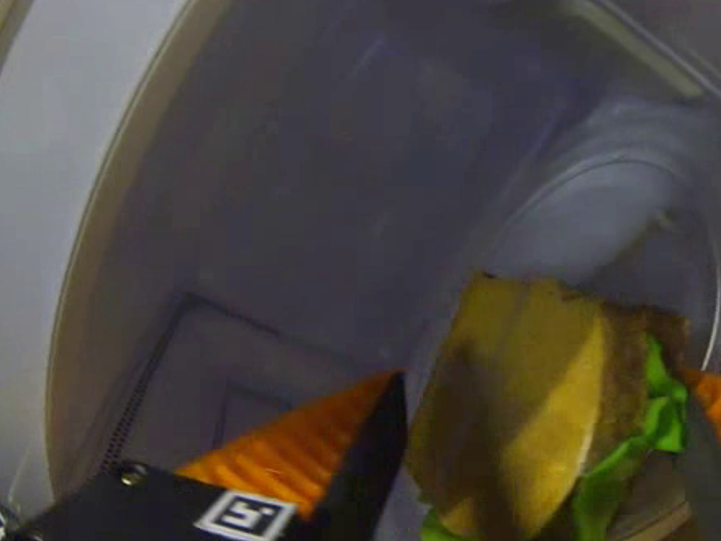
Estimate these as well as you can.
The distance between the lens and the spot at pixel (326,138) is 29.7 cm.
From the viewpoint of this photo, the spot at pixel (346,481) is 9.4 cm away.
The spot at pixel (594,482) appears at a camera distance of 9.9 cm.
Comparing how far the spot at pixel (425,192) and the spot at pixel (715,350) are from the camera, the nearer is the spot at pixel (715,350).
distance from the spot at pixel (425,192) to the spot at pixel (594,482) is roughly 23.8 cm
